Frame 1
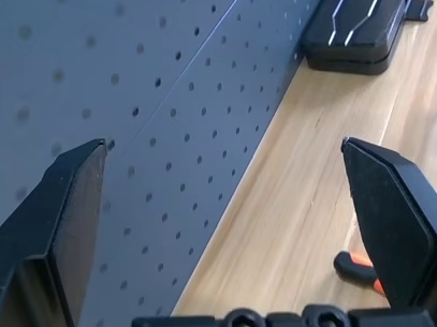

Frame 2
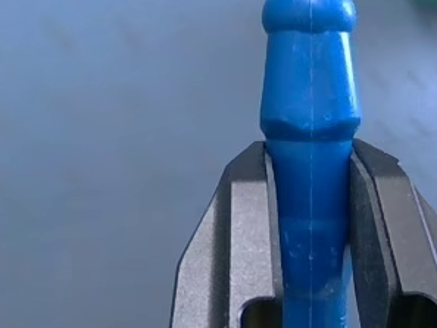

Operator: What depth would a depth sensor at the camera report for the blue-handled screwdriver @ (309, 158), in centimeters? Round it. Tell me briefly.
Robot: The camera is 12 cm from the blue-handled screwdriver @ (309, 158).
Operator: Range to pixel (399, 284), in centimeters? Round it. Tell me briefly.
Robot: Pixel (399, 284) sits about 9 cm away.
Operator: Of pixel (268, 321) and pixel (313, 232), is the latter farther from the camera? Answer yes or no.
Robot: Yes
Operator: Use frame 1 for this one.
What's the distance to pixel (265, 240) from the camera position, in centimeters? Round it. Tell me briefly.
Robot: Looks like 32 cm.
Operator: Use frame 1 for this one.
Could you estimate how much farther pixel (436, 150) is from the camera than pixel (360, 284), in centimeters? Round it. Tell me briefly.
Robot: Roughly 5 cm farther from the camera.
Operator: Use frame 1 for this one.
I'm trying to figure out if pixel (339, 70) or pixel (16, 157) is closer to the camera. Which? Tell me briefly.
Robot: Pixel (16, 157), by the look of it.
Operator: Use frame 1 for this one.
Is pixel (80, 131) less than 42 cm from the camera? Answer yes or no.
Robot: Yes
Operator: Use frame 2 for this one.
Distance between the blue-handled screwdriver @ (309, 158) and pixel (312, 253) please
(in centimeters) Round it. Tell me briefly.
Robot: Around 2 cm.
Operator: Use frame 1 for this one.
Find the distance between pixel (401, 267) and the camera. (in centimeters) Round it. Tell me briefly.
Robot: Approximately 10 cm.
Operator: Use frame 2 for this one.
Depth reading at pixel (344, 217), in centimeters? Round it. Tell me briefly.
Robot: Roughly 12 cm from the viewpoint.
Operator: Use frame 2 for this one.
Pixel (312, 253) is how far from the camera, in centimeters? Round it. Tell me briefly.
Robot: It's 12 cm away.
